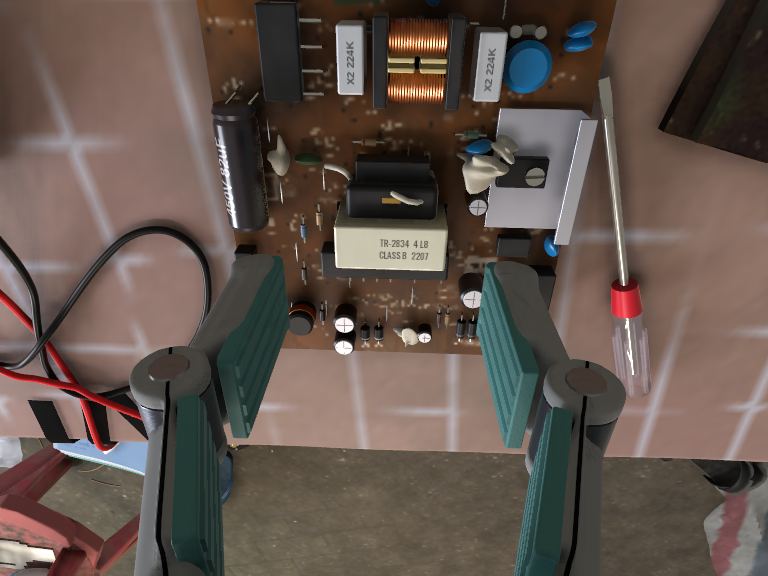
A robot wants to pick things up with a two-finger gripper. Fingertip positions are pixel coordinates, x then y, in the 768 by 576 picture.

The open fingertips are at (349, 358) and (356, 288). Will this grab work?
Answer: Yes

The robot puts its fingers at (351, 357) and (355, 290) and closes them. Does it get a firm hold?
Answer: Yes

